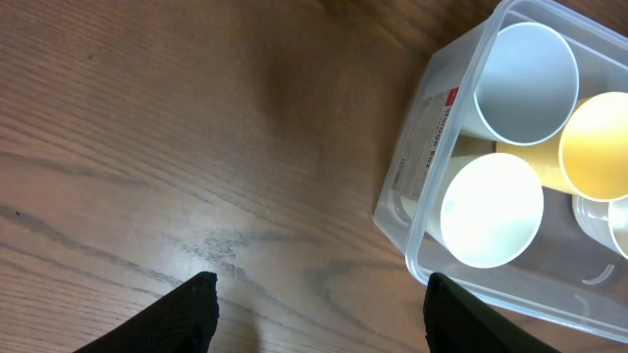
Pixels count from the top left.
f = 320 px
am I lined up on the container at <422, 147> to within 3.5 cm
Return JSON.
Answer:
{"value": false}
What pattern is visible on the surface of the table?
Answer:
Dark wood grain lines
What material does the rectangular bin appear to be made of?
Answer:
The rectangular bin appears to be made of plastic.
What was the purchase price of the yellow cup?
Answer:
The price of the yellow cup cannot be determined from the photo.
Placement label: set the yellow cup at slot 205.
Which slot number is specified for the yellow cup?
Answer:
Slot 205
